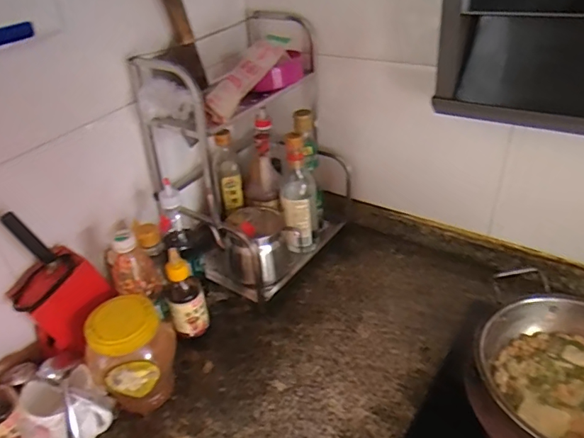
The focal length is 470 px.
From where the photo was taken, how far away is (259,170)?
2.984 feet

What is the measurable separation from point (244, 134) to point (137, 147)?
0.253m

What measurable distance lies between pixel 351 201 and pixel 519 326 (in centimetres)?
44.1

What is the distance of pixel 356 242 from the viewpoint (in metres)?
0.946

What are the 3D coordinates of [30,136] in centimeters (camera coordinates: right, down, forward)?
(-44.2, -14.0, 75.5)

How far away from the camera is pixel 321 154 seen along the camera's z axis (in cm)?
96.7

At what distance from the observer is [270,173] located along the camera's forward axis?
890 mm

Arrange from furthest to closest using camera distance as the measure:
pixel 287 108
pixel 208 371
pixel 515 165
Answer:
1. pixel 287 108
2. pixel 515 165
3. pixel 208 371

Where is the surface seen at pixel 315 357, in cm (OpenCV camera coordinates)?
(3.5, 21.7, 73.5)

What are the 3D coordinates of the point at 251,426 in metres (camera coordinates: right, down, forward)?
(-0.056, 0.288, 0.645)

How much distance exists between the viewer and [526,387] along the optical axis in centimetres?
58.4

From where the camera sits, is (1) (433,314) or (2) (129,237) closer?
(2) (129,237)

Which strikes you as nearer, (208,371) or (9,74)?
(9,74)

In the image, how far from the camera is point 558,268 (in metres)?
0.814

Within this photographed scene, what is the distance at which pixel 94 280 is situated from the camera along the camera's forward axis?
2.198 ft

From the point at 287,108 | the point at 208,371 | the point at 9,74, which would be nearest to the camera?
the point at 9,74

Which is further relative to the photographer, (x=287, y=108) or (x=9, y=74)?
(x=287, y=108)

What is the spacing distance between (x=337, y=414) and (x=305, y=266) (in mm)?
303

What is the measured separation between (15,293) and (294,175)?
493mm

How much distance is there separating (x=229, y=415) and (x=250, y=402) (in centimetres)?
3.5

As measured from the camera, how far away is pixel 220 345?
2.559 ft

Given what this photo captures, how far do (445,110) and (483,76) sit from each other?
3.633ft

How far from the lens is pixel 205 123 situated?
69.9cm
